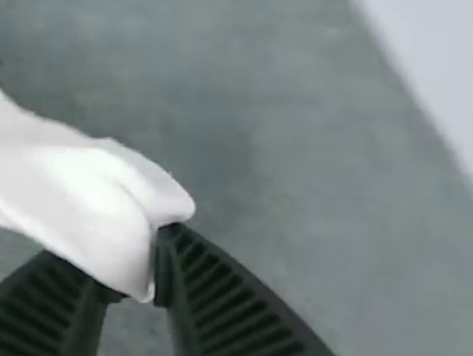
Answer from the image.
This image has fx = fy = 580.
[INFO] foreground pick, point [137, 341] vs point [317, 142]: point [137, 341]
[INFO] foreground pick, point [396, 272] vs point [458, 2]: point [458, 2]
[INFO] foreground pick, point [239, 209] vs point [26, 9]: point [26, 9]
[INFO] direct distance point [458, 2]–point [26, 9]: 10.7 inches
